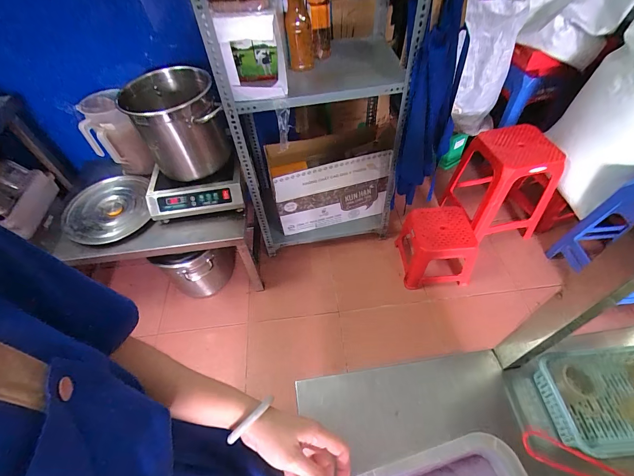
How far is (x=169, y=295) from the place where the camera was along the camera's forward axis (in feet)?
4.775

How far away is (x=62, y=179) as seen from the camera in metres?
1.402

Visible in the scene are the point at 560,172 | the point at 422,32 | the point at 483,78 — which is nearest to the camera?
the point at 422,32

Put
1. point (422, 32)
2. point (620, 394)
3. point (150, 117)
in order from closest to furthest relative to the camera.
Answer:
point (620, 394)
point (422, 32)
point (150, 117)

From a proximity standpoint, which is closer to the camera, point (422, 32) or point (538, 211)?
point (422, 32)

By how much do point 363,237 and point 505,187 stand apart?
0.659 metres

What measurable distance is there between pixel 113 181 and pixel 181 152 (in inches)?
17.53

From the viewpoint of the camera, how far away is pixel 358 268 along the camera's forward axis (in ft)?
5.062

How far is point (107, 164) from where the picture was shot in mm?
1441

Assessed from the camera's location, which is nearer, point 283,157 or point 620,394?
point 620,394

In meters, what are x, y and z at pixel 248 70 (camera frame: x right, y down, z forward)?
(-0.222, -0.545, 1.020)

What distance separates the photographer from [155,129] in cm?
100.1

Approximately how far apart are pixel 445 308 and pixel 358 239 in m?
0.530

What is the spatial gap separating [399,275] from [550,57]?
112.8 centimetres

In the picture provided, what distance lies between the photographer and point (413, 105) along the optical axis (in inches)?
38.32

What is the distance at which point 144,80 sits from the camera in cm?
108.5

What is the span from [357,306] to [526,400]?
96.8 cm

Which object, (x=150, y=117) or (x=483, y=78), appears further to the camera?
(x=483, y=78)

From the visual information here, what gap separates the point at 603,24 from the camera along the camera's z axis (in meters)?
1.163

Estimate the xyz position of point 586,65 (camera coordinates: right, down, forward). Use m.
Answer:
(1.184, -0.755, 1.374)

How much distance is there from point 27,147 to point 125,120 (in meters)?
0.489

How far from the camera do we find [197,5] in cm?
75.2

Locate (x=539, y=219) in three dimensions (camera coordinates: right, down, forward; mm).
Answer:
(1051, -89, 1475)
